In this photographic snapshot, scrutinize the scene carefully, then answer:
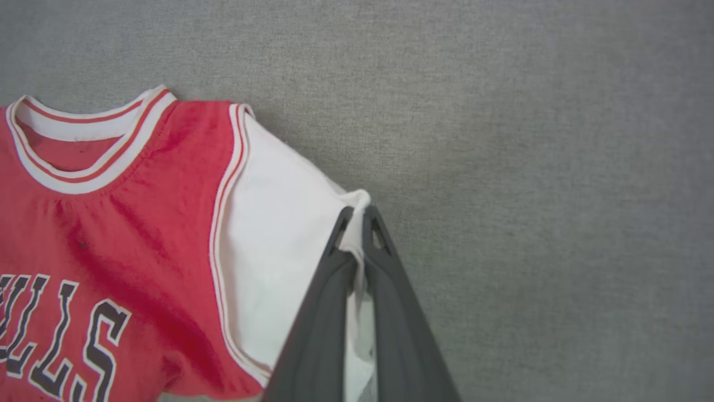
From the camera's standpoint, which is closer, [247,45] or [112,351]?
[112,351]

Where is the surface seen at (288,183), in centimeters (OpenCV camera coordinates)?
(-3.5, -0.8, 14.5)

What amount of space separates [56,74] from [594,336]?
16.40 inches

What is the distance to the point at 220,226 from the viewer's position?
155 millimetres

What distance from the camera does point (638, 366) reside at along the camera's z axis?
132mm

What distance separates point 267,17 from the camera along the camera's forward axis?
182 mm

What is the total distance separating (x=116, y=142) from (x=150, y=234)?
0.237 ft

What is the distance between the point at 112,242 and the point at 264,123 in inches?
4.91

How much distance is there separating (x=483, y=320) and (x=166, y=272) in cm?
18.5

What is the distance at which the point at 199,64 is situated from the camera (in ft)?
0.607

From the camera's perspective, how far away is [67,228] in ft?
0.584

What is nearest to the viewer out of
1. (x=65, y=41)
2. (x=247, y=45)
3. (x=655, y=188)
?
(x=655, y=188)

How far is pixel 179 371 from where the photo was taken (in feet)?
0.498

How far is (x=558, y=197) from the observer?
143 mm

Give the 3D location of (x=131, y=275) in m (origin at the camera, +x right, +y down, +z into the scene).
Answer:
(-0.140, 0.049, 0.166)

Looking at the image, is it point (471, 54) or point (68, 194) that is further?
point (68, 194)

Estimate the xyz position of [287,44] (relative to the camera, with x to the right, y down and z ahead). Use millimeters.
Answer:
(-44, -99, 176)

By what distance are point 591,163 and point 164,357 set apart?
25.8 centimetres

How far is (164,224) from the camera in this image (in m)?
0.168

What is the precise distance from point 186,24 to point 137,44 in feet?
0.142

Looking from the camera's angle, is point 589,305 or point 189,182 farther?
point 189,182

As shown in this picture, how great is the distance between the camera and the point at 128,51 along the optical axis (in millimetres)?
198

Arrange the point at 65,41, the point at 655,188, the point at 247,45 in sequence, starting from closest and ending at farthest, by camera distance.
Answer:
the point at 655,188 < the point at 247,45 < the point at 65,41
